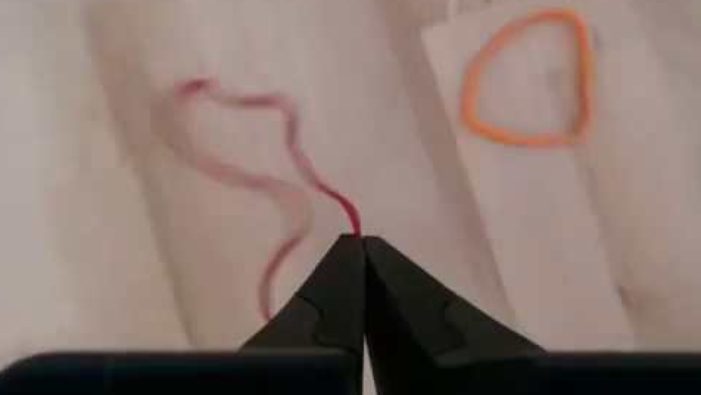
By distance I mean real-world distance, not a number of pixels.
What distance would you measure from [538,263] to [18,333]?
0.229 m

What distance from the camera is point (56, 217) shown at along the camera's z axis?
20.1 centimetres

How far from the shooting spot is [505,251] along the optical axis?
210 millimetres

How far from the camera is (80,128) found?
200 mm

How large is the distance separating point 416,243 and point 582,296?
0.075m

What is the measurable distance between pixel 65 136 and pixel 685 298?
10.91 inches

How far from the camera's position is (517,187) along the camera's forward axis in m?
0.209

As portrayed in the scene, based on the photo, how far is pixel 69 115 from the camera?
7.88 inches

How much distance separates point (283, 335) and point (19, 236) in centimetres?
19.3

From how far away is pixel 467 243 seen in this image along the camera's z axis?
0.209 m

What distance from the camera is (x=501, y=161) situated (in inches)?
8.22

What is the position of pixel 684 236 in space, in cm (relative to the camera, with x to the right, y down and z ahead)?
(14.2, 1.6, 21.3)

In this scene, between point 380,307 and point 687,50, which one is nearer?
point 380,307

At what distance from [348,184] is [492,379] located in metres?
0.164

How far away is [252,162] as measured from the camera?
0.204 meters

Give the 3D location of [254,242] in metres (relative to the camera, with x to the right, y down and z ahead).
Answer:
(-0.042, 0.019, 0.205)

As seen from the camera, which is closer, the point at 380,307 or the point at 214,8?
the point at 380,307

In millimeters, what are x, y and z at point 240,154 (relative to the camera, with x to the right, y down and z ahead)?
(-48, -19, 204)

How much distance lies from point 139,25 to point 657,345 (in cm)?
26.3

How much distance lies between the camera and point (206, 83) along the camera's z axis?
0.202m
